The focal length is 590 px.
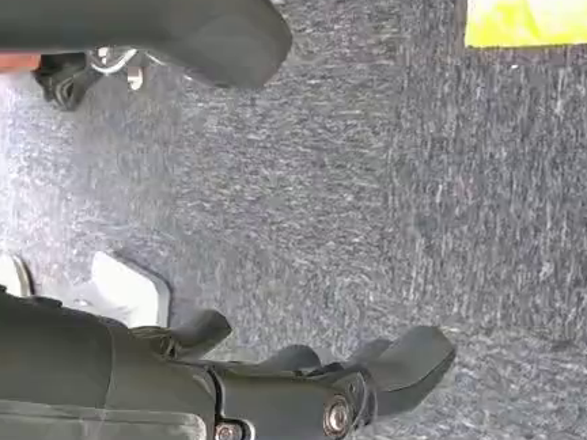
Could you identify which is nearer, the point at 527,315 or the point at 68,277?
the point at 527,315

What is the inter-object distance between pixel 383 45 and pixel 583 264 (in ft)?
1.053

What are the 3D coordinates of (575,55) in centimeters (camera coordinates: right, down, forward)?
(25.7, -15.1, 52.9)

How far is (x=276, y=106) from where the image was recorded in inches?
31.47

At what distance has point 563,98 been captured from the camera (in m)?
0.539

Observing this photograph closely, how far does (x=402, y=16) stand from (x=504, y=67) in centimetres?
13.9

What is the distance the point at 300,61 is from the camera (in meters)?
0.764

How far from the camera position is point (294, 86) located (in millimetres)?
774

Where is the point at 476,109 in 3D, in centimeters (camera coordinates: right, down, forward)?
(18.8, -11.4, 60.1)

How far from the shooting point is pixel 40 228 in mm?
1369

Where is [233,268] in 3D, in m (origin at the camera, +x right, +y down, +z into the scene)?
(-0.091, 0.071, 0.883)

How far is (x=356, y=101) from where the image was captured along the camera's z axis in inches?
27.73

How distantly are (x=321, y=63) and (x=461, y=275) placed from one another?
1.035ft

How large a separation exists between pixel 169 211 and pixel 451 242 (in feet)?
1.729

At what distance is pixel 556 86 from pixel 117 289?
824mm

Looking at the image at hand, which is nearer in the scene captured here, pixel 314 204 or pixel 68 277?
pixel 314 204

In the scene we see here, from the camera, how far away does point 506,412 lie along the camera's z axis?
599 millimetres

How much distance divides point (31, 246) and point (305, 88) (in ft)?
3.089

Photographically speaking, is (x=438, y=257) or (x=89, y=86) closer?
(x=438, y=257)

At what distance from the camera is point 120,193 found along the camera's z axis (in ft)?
3.618

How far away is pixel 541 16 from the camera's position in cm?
55.0
